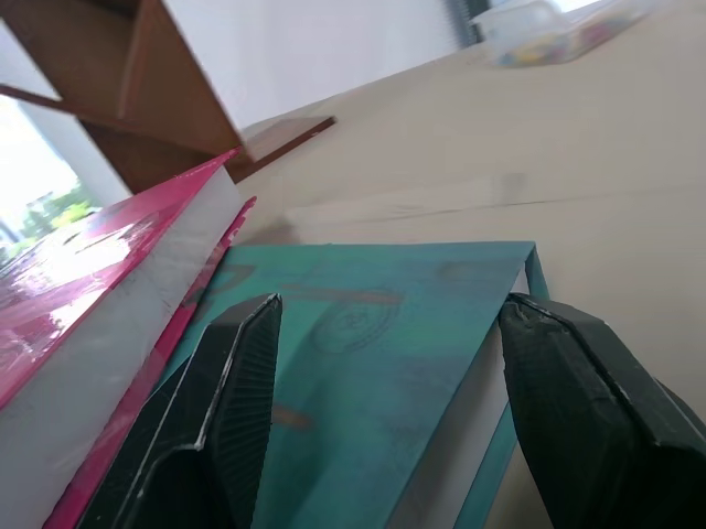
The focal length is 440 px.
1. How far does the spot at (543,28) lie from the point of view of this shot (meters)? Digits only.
0.322
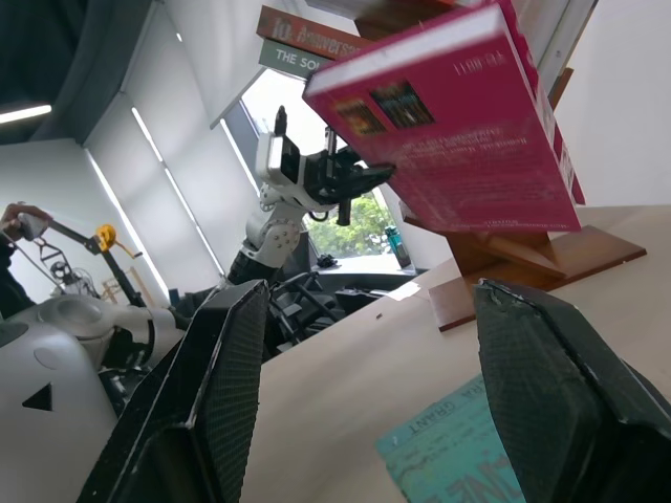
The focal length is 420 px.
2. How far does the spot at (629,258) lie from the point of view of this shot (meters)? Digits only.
0.535
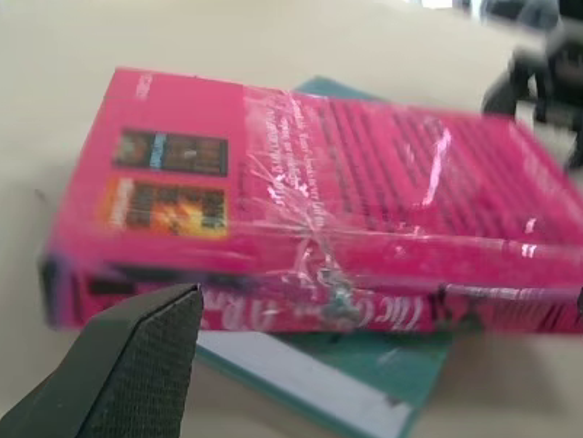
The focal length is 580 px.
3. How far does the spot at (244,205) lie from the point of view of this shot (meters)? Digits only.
0.220
